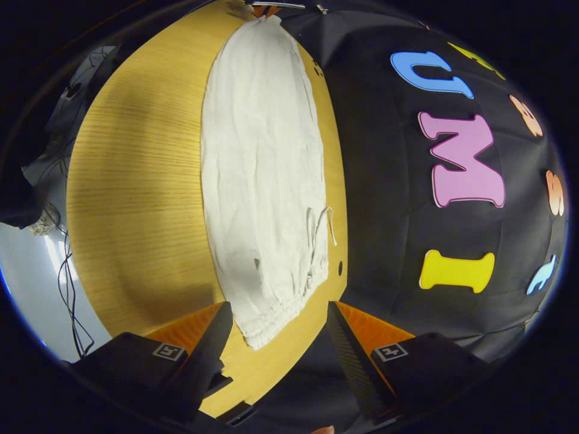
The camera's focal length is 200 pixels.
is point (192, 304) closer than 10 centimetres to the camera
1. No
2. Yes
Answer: 1
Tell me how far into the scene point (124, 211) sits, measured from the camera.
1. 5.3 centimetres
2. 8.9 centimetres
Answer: 2
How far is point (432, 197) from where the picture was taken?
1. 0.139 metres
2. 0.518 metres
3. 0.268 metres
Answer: 2
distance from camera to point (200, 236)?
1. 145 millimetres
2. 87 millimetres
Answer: 1
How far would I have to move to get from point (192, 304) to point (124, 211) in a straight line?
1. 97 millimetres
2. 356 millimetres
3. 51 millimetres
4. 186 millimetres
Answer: 1
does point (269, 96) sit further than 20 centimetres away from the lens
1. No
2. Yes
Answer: 2
